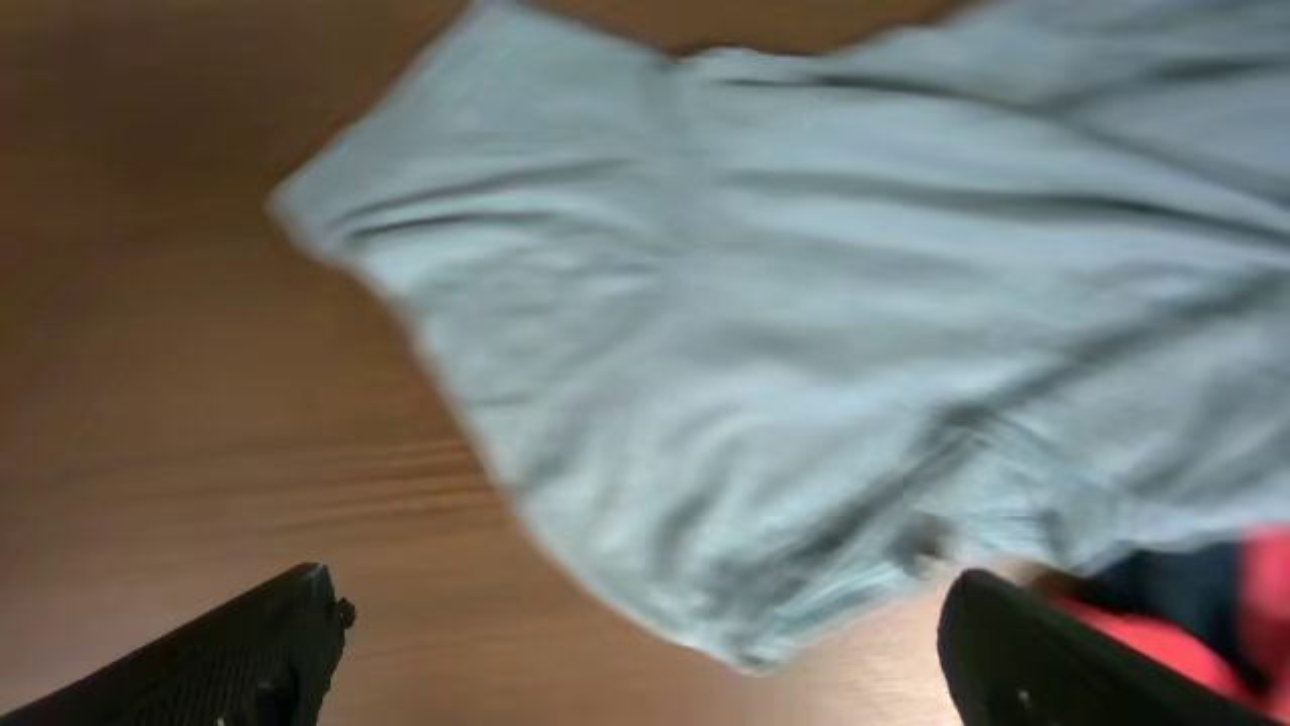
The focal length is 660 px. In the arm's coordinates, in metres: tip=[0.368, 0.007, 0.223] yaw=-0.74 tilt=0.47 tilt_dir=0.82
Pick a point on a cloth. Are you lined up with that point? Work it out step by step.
Cloth: at (839, 303)
Where the gripper would land: (639, 449)
Error right in the picture ≈ 0.100 m
Error up in the picture ≈ 0.074 m
Picture right, in the arm's axes = (cos(yaw), sin(yaw)) = (cos(-0.74), sin(-0.74)) = (0.738, -0.674)
Picture up, in the arm's axes = (-sin(yaw), cos(yaw)) = (0.674, 0.738)
Move = error right × picture right + error up × picture up = 0.100 × (0.738, -0.674) + 0.074 × (0.674, 0.738) = (0.124, -0.013) m
Goal = tip + move = (0.368, 0.007) + (0.124, -0.013) = (0.492, -0.006) m
Length of the move = √(0.124² + (-0.013)²) = 0.125 m
Lined up (within 0.02 m)? 0.125 ≥ 0.02, so no
